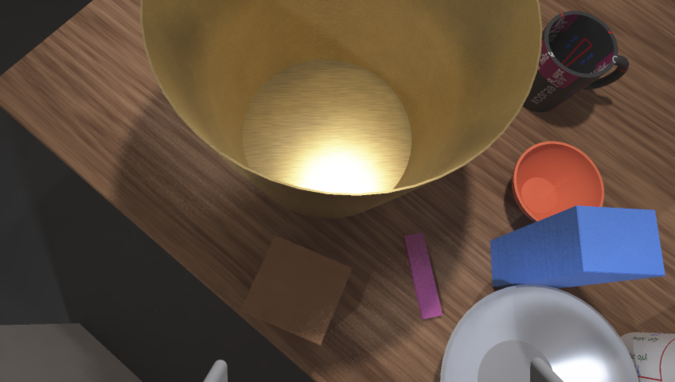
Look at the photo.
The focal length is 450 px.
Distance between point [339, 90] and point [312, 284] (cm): 22 cm
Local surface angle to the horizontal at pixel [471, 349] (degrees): 37°
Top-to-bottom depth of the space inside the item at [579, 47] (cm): 8 cm
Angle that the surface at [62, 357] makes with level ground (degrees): 90°
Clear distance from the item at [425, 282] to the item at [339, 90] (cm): 4 cm
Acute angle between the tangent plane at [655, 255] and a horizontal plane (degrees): 0°
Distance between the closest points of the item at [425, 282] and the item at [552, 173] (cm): 9 cm
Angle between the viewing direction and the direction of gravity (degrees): 16°
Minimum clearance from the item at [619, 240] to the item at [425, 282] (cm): 6 cm
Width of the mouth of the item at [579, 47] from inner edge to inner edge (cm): 6 cm
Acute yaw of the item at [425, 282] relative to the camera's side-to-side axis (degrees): 79°
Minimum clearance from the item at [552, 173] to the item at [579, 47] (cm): 5 cm
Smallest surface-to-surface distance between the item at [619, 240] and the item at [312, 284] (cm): 15 cm
